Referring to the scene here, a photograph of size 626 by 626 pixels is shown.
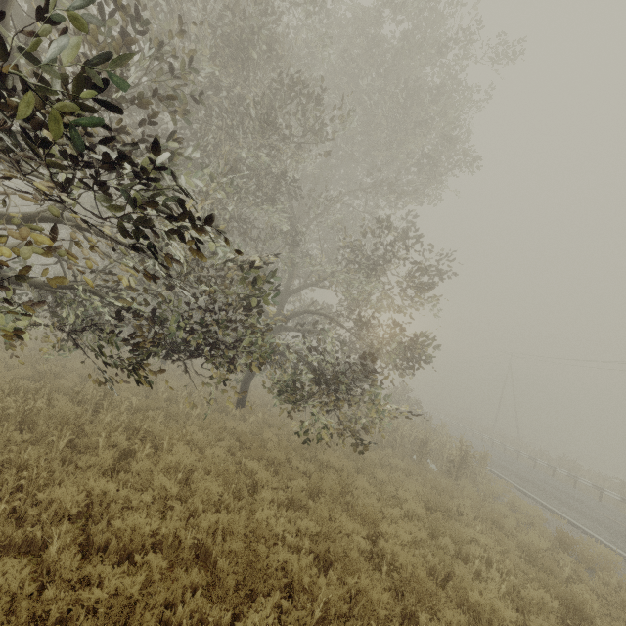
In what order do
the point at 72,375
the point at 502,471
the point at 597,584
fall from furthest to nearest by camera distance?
the point at 502,471
the point at 72,375
the point at 597,584

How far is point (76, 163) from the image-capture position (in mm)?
2320

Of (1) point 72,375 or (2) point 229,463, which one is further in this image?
(1) point 72,375

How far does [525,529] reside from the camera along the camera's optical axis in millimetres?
9859

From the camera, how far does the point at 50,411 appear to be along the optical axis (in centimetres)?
738

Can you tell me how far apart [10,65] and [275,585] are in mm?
5904

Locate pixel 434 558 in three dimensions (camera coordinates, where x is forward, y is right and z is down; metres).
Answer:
(6.41, 2.49, 5.02)

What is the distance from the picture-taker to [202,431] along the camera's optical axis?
9.79m

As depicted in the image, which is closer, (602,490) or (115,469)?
(115,469)

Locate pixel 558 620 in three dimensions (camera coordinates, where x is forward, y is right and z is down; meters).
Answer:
(5.39, 4.22, 5.30)

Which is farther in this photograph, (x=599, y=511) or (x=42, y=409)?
(x=599, y=511)

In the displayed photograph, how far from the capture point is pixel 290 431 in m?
12.6

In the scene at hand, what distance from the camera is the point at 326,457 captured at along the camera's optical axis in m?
9.91

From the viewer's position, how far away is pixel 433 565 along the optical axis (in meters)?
6.20

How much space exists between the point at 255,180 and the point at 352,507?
9.45m

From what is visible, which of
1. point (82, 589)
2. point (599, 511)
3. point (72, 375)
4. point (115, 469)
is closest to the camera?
point (82, 589)

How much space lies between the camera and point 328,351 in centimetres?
880

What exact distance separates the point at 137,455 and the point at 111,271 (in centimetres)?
383

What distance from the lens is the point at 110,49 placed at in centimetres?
412

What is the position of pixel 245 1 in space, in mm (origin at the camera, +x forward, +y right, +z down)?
(7477, -1600, -7442)

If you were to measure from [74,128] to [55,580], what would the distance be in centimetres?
475

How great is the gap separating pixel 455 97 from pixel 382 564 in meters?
16.2
